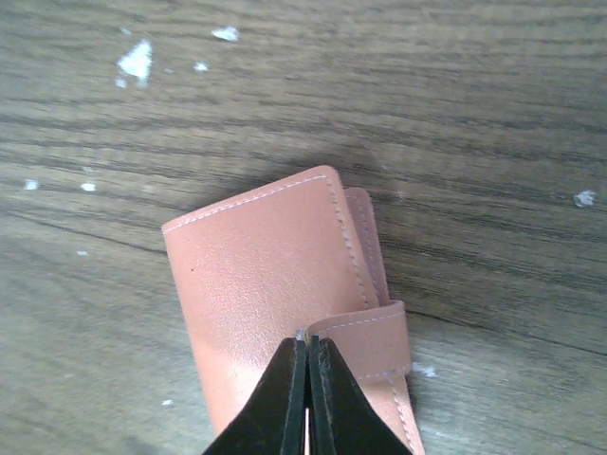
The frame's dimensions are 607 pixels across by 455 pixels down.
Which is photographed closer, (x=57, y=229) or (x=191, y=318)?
(x=191, y=318)

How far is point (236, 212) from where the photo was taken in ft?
0.405

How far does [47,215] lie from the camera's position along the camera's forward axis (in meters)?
0.172

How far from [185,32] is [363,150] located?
89 millimetres

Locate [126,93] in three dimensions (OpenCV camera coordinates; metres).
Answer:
(-0.076, -0.058, 0.159)

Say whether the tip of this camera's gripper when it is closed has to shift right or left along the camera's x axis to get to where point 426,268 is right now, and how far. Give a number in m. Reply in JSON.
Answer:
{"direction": "right", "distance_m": 0.042}

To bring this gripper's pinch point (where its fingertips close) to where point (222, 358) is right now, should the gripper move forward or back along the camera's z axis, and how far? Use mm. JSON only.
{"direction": "forward", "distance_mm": 27}

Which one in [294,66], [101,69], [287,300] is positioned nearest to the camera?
[287,300]

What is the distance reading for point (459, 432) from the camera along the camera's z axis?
0.130 meters

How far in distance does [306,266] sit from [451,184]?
58 mm

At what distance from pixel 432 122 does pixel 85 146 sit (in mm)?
147

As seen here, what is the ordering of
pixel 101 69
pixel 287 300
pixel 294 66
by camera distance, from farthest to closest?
pixel 101 69 → pixel 294 66 → pixel 287 300

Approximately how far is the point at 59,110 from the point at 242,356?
0.463 feet

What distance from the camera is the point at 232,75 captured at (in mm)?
146

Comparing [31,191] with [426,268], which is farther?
[31,191]

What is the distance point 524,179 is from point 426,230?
0.035m

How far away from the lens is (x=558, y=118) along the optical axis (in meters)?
0.119

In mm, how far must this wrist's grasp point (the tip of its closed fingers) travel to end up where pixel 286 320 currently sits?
23

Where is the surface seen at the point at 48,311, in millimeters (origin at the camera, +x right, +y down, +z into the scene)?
(-120, 40, 174)

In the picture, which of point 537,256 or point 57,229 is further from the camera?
point 57,229

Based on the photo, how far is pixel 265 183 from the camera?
0.474 feet

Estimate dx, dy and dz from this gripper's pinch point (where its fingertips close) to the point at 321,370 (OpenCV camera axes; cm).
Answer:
(0.2, -0.5, -2.0)

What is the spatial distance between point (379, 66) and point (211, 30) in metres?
0.069

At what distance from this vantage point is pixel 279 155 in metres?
0.143

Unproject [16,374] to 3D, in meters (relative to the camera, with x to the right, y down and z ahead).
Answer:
(-0.140, 0.072, 0.180)

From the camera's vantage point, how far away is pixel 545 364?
4.81 inches

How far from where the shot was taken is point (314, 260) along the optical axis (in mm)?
116
